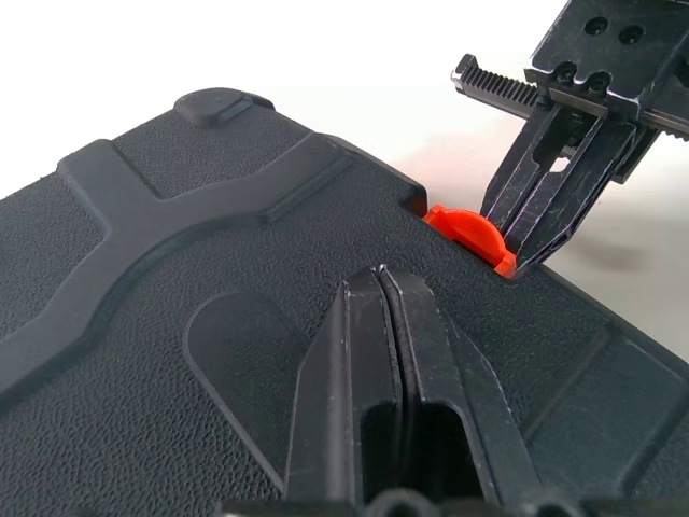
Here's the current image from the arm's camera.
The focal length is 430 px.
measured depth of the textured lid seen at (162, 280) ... 11.4 centimetres
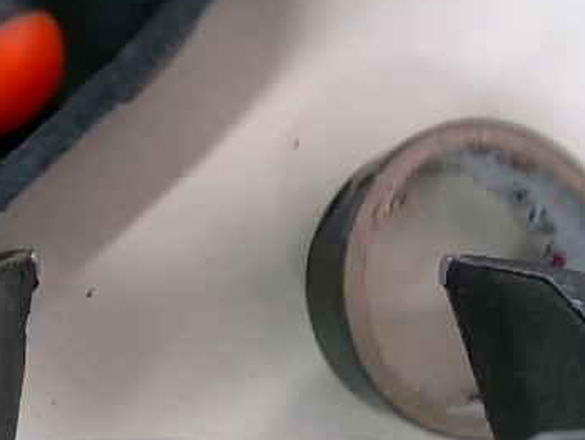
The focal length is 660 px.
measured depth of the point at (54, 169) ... 10.7 centimetres
